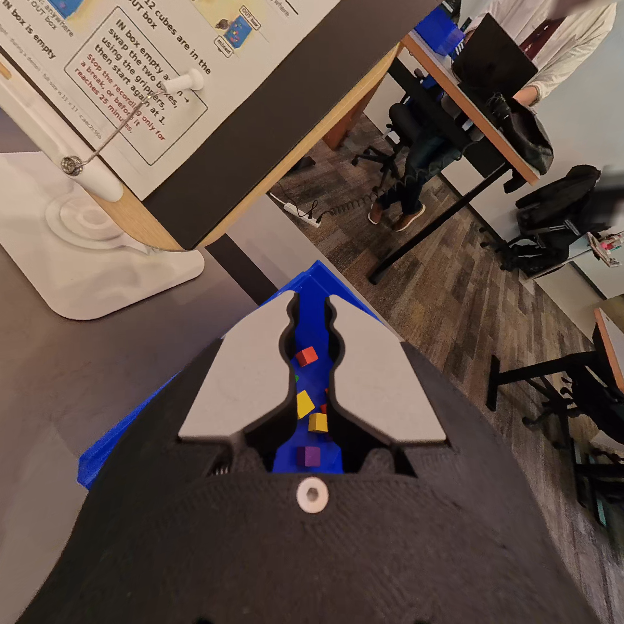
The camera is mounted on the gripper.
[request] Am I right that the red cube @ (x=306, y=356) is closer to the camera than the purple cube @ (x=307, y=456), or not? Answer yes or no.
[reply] No
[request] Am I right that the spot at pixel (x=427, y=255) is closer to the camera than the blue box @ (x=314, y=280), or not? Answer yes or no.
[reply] No
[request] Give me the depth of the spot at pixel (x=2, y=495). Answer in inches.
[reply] 7.8 inches
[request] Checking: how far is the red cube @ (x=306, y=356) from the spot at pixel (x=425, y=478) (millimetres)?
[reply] 304 millimetres
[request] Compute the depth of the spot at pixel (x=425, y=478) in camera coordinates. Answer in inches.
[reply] 2.2 inches
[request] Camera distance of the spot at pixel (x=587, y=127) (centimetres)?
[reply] 280.6 centimetres
